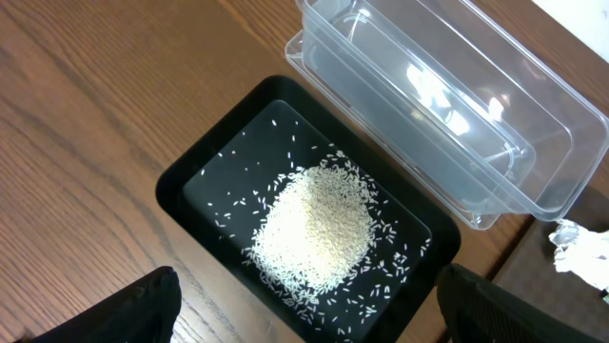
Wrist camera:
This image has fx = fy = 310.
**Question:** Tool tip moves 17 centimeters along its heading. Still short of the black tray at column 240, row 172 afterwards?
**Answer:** Yes.

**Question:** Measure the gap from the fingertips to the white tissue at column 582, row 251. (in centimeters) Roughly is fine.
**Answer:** 40 centimeters.

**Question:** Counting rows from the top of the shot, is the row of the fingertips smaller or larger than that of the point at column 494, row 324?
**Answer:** Smaller.

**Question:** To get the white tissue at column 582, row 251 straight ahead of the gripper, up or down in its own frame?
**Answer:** Down.

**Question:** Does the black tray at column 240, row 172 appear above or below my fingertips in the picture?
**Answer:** Above.

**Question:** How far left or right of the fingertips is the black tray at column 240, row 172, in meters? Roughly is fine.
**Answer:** 0.07 meters left.

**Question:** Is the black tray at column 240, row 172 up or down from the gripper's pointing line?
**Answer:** Down.

